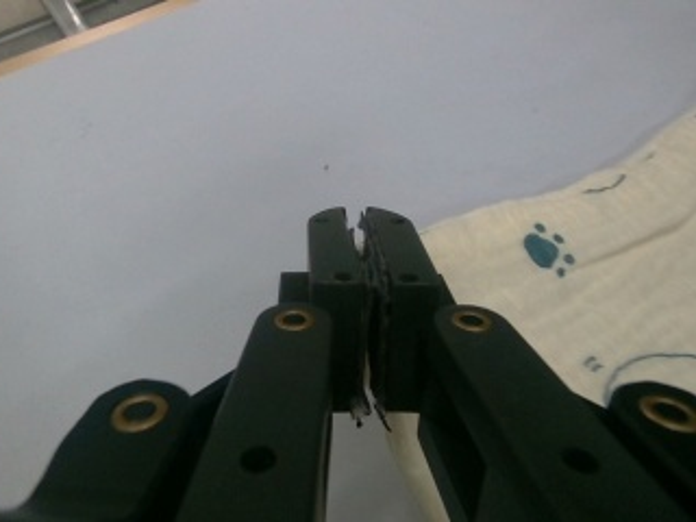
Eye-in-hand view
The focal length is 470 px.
Query: What depth would a depth sensor at the camera report for the cloth at (627, 262) in centimeters? Round it.
Result: The distance between the lens and the cloth at (627, 262) is 16cm.
Query: i need the depth for the spot at (536, 364)
Answer in centimeters. Round it.
Result: The camera's distance to the spot at (536, 364) comes out to 7cm.
Query: Estimate the distance between the camera and the spot at (466, 416). Answer in centimeters. Round it.
Result: Along the camera's viewing axis, the spot at (466, 416) is 7cm out.
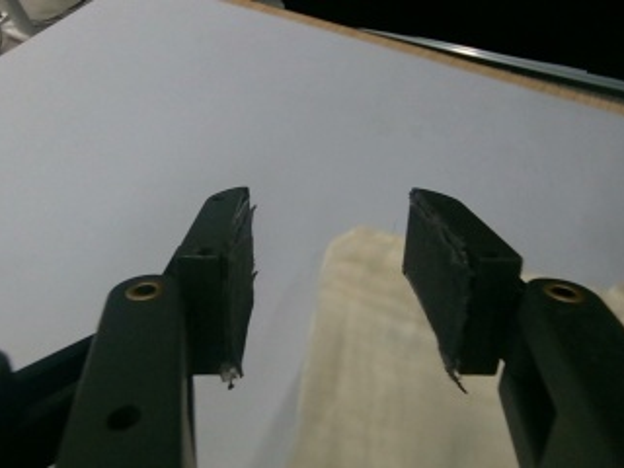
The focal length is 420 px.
Query: What depth would a depth sensor at the camera report for the cloth at (377, 359) in centimeters? Round it.
Result: The distance between the lens and the cloth at (377, 359) is 16cm.
Query: i need the depth for the spot at (394, 398)
Answer in centimeters. Round it.
Result: The camera's distance to the spot at (394, 398) comes out to 15cm.
Query: Estimate the distance between the camera and the spot at (305, 295). Answer in centimeters. Round it.
Result: Along the camera's viewing axis, the spot at (305, 295) is 17cm out.
